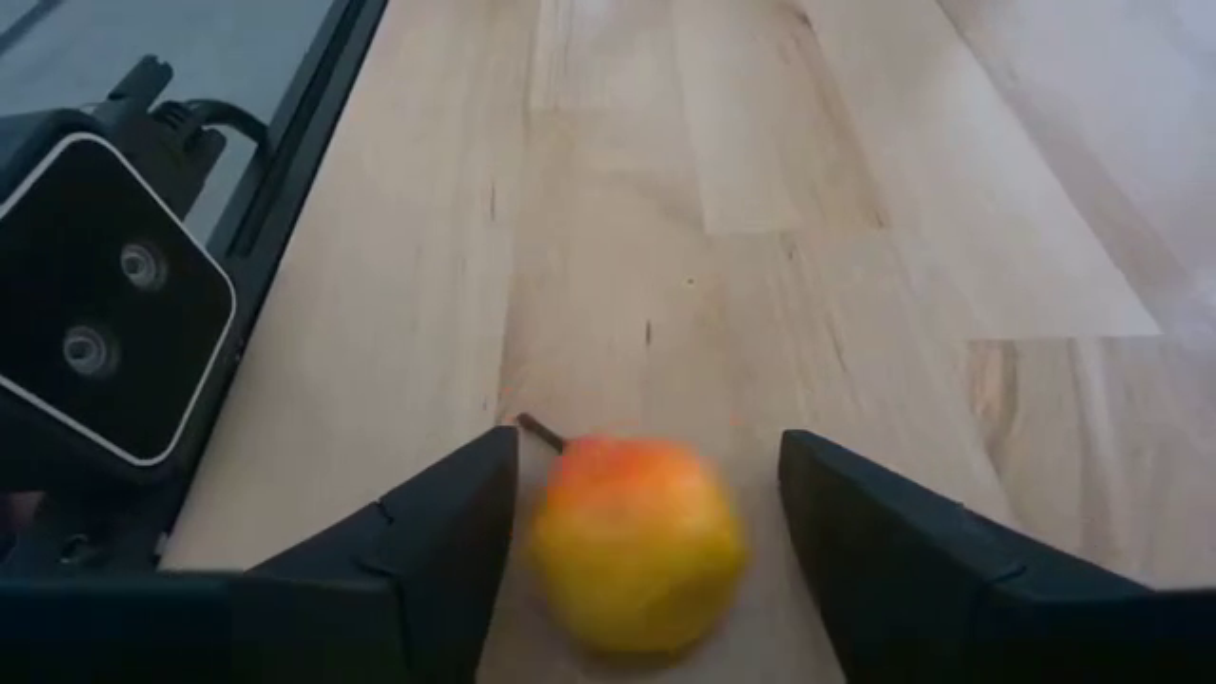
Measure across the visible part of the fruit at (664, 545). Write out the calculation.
True size ≈ 3.2 cm
Edges: (531, 545), (743, 545)
Size in the image = 743 - 531 = 212 px
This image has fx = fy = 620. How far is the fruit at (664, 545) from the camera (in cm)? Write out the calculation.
Distance = focal length · true size / size in the image = 620 · 3.2 / 212 = 9.4 cm
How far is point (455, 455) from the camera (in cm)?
9.0
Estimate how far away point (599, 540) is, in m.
0.09
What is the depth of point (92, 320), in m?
0.09
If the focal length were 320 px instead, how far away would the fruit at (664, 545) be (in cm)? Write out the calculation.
Distance = focal length · true size / size in the image = 320 · 3.2 / 212 = 4.8 cm
